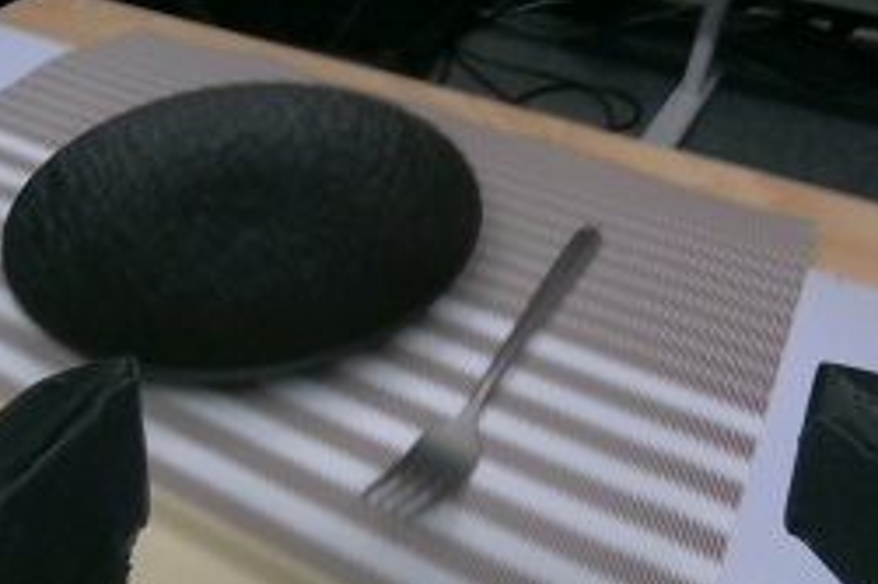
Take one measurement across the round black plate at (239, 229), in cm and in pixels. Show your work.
Real size ≈ 20.3 cm
Edge pixels: (5, 230), (477, 230)
Size in the image = 477 − 5 = 472 px
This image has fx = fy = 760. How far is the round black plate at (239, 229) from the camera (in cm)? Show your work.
Distance = focal length × real size / size in the image = 760 × 20.3 / 472 = 32.7 cm
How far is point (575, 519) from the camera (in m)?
0.256
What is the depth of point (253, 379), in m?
0.298
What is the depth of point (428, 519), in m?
0.256
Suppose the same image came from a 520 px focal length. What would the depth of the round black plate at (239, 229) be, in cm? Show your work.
Distance = focal length × real size / size in the image = 520 × 20.3 / 472 = 22.4 cm
